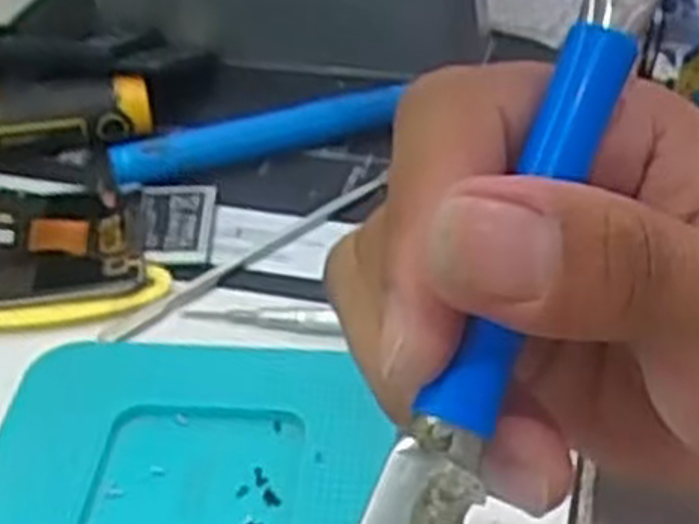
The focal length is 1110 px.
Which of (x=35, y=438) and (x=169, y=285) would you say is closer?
(x=35, y=438)

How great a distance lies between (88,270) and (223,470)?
0.111 meters

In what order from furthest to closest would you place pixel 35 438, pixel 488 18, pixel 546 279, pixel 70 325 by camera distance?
pixel 488 18
pixel 70 325
pixel 35 438
pixel 546 279

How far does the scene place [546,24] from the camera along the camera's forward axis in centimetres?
58.4

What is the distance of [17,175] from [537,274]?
370mm

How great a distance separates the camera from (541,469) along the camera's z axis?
18.1cm

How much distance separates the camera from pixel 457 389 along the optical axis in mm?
172

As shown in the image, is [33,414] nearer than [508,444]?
No

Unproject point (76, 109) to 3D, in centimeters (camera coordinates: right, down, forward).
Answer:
(-11.9, -6.7, 49.9)

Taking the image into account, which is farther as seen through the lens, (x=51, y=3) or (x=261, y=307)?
(x=51, y=3)

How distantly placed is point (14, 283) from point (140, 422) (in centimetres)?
8.9

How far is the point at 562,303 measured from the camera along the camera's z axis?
0.548ft

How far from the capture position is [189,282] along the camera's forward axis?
0.439 meters

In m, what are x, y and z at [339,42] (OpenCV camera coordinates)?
(-0.005, -0.114, 0.579)

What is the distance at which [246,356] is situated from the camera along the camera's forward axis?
40.6cm

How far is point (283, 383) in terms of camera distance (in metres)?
0.392

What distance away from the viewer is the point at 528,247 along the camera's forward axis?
163 mm

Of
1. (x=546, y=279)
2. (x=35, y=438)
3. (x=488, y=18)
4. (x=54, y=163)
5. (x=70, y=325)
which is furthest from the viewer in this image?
(x=488, y=18)

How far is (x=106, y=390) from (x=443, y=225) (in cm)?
25.8

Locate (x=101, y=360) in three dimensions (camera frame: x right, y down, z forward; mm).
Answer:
(-88, 35, 403)

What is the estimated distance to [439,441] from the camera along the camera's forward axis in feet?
0.566

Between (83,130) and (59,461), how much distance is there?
0.178 metres

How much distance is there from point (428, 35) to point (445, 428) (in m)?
0.428
